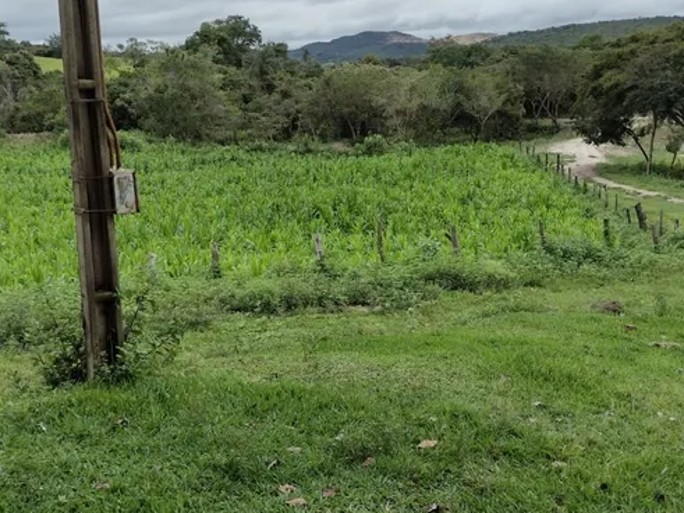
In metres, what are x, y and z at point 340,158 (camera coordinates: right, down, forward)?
(-0.10, -4.56, 36.59)

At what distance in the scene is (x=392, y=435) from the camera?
500 centimetres

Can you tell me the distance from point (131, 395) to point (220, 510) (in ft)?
6.55

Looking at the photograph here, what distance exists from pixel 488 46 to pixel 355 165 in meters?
55.2

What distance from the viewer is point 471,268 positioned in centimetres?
1414

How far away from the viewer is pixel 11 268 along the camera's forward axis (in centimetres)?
1389

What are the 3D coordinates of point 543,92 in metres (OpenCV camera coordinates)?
(14.54, -11.74, 57.59)

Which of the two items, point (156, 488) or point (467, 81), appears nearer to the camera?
point (156, 488)

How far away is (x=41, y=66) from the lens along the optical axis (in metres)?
60.5

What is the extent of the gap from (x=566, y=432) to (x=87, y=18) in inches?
183

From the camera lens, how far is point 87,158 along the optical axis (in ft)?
19.5

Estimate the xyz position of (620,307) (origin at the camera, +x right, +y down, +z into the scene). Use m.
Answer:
(4.14, 0.77, 11.67)

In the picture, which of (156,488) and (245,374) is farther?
(245,374)

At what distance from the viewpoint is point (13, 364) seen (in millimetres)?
8213

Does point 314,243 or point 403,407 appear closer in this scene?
point 403,407

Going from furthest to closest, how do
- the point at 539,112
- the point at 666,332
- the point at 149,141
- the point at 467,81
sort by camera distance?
1. the point at 539,112
2. the point at 467,81
3. the point at 149,141
4. the point at 666,332

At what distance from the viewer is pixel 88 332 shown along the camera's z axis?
610 cm

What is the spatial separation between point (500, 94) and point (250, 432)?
49445 millimetres

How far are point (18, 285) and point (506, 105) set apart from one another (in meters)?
45.0

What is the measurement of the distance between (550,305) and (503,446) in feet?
24.0

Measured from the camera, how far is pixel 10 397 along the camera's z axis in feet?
20.2

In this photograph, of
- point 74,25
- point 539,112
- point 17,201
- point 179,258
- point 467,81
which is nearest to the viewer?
point 74,25

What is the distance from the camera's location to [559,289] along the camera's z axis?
14.0 metres
